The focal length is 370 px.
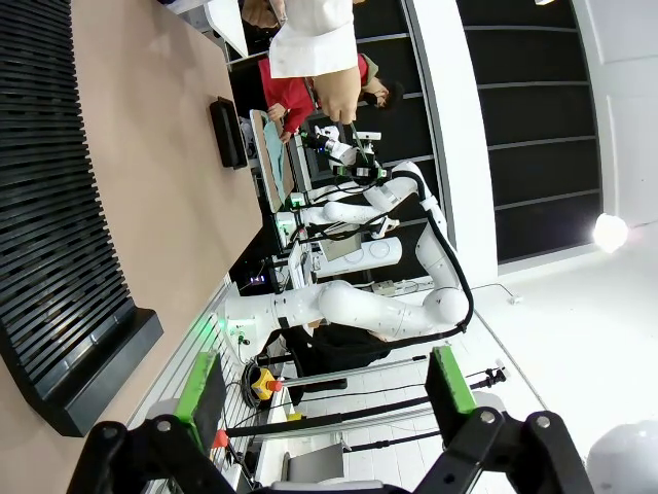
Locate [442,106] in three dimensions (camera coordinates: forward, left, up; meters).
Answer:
(4.302, -1.436, 1.838)

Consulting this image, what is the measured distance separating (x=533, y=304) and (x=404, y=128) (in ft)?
9.318

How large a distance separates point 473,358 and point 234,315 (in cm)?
328.2

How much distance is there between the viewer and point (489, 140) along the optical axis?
4.595 m

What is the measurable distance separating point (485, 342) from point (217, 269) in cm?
380.3

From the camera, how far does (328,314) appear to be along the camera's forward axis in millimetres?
1035

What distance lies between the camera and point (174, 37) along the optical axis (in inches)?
25.05

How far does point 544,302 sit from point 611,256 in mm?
1786

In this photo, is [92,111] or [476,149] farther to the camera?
[476,149]

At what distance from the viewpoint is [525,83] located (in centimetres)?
426.9

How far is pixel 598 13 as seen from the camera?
3.384 metres

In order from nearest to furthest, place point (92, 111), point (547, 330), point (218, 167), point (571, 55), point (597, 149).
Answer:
point (92, 111)
point (218, 167)
point (547, 330)
point (571, 55)
point (597, 149)

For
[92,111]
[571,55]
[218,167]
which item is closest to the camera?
[92,111]

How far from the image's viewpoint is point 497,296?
4648 millimetres

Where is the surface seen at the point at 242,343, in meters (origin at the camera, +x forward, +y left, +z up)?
(1.062, 0.256, -0.268)

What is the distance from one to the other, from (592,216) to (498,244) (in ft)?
5.961

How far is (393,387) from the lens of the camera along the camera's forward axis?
3844 mm

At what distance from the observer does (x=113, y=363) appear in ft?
0.928

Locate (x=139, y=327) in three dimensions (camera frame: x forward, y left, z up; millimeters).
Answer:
(340, 192, -76)

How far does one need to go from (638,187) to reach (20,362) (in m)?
5.922

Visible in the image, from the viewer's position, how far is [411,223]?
5040 millimetres

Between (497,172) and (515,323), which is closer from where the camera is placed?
(515,323)
